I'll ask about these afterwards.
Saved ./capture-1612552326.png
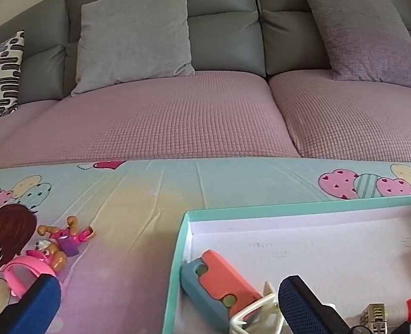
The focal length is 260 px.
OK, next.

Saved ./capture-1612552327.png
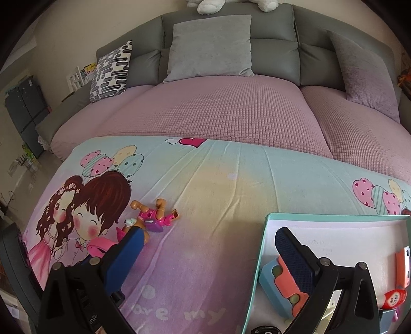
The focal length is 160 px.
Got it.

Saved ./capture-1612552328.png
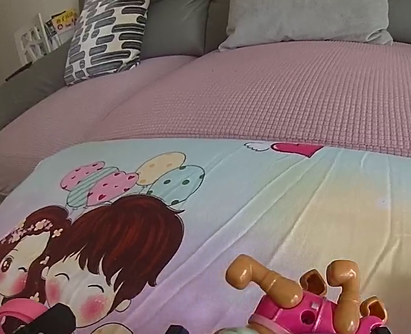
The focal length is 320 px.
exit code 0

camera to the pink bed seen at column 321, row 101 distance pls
0.400 m

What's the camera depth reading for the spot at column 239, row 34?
0.721 m

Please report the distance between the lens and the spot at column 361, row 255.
0.185 m

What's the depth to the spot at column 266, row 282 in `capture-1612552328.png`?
0.099 m

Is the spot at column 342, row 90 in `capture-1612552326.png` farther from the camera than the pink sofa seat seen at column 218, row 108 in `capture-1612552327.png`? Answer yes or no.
yes

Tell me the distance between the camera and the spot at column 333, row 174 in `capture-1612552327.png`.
0.198 m

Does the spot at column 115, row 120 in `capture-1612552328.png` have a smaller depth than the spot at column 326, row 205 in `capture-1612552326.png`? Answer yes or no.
no

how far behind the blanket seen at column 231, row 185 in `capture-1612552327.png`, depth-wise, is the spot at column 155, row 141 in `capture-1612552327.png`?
0.097 m

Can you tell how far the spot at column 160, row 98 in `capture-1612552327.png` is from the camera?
0.484 m

